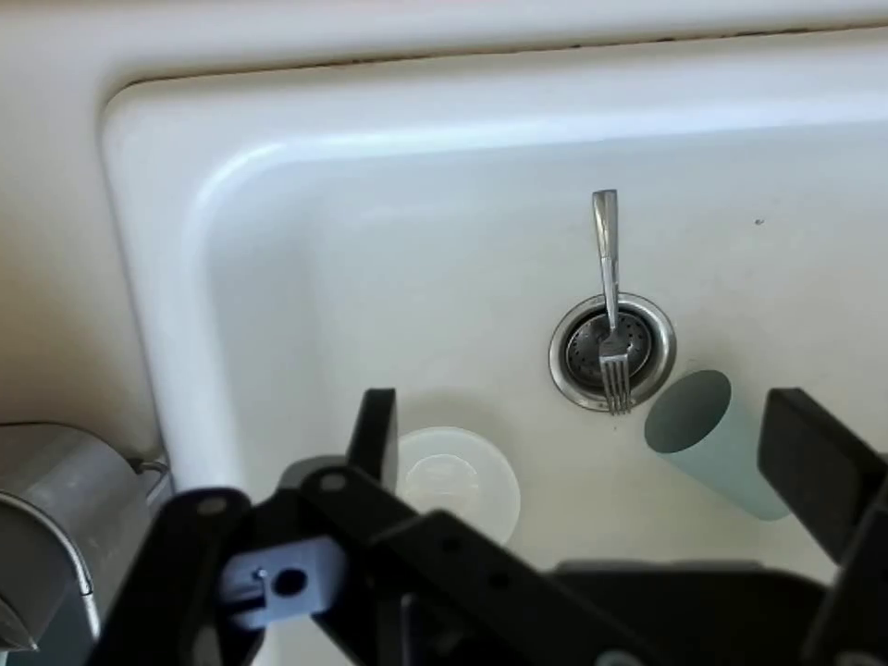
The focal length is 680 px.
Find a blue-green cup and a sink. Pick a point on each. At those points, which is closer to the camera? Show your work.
Blue-green cup: at (727, 471), depth ≈ 54.7 cm
Sink: at (504, 100), depth ≈ 35.0 cm
Compare the depths: 35.0 < 54.7
Answer: sink
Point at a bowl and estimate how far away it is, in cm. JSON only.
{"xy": [462, 487], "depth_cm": 61.0}
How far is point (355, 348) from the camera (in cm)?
58.2
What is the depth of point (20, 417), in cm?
41.9
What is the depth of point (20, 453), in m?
0.34
